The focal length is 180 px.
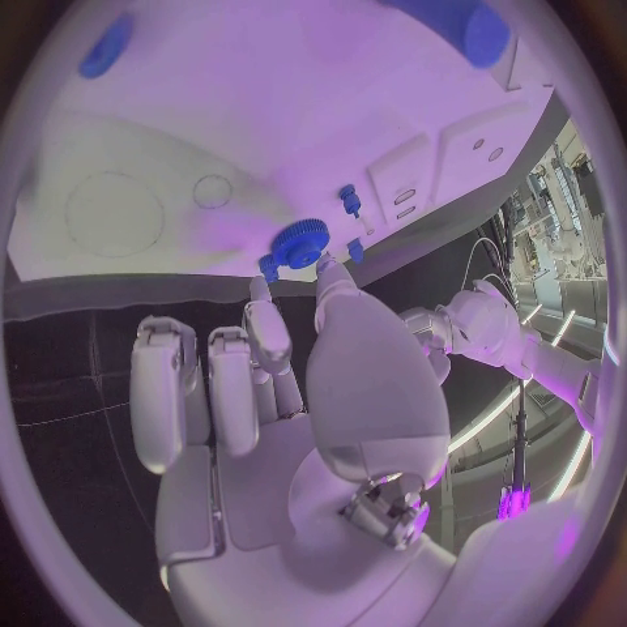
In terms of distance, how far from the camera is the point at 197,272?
0.15m

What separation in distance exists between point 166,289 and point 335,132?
0.19 m

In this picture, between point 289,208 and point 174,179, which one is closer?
point 174,179

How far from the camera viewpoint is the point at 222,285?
8.09 inches

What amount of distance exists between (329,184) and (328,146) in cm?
3.3

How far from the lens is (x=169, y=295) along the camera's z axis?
167mm

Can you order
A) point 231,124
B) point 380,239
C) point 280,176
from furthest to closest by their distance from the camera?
point 380,239
point 280,176
point 231,124

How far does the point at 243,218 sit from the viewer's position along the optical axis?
0.12 m

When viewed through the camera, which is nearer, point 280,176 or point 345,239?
point 280,176

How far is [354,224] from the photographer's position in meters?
0.19

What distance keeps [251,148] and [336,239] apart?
0.16 metres

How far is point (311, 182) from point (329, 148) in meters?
0.03

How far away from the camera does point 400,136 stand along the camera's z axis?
87 millimetres

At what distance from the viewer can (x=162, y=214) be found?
3.05 inches

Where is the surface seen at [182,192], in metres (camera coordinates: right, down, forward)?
(-0.069, -0.053, 0.074)

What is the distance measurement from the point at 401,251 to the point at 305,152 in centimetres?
38.2

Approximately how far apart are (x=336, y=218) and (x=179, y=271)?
0.16 metres

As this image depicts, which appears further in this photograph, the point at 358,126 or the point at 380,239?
the point at 380,239

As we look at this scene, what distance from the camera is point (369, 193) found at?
0.14m

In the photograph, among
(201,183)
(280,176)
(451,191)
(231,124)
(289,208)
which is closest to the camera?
(231,124)

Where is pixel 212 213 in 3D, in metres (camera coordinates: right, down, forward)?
(-0.063, -0.053, 0.099)

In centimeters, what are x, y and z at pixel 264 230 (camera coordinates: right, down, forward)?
(-3.7, -5.7, 14.2)

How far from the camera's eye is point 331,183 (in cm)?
11.8
